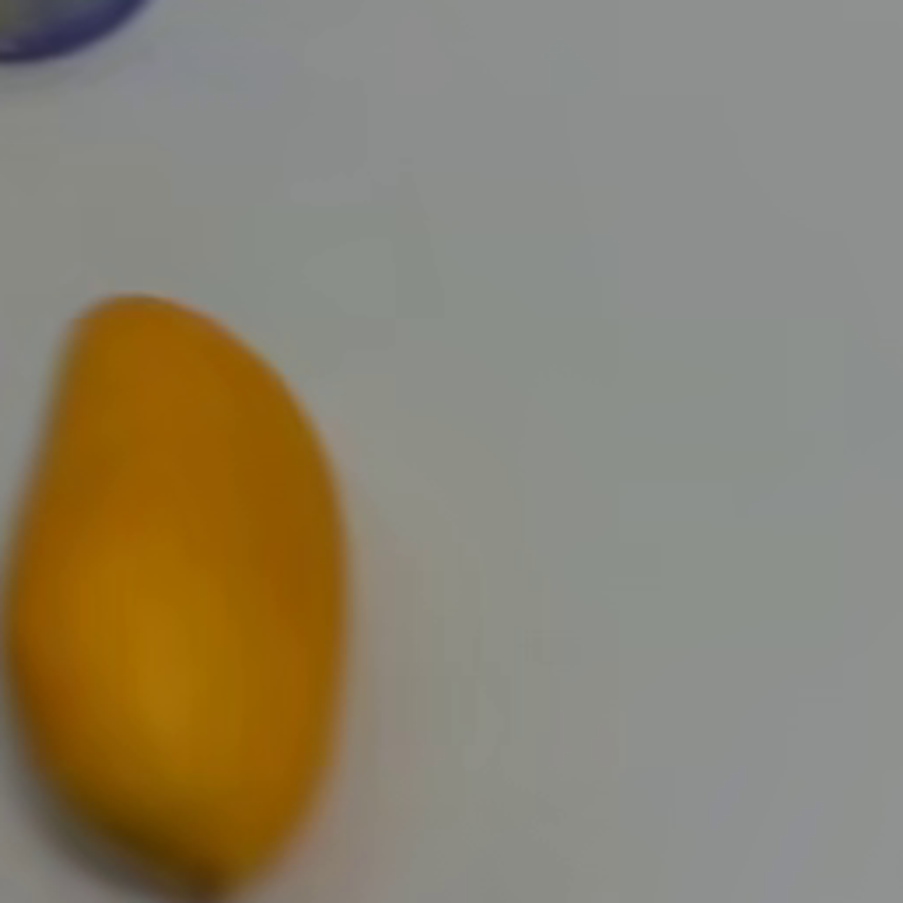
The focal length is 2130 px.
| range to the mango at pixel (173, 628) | 39.5 cm |
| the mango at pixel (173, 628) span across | 6.4 cm |
